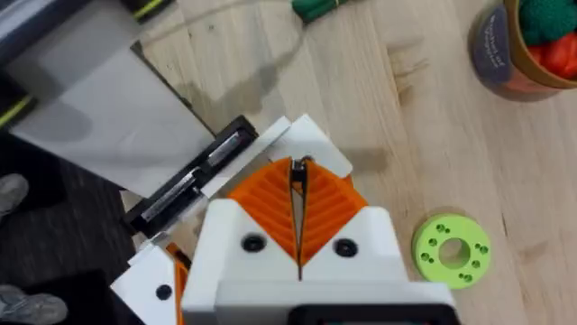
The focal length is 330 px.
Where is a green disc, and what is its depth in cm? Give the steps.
Location: (457, 271)
Endpoints: (413, 236), (489, 263)
Apparent size = sqrt((489 - 413)^2 + (263 - 236)^2) = 81 px
Real size: about 9.2 cm
Depth = focal length * real size / apparent size = 330 * 9.2 / 81 = 37.5 cm
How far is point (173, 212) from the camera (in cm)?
21.9
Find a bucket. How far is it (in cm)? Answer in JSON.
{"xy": [508, 68], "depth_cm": 33.9}
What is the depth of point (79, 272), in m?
1.320
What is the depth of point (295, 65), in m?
0.401
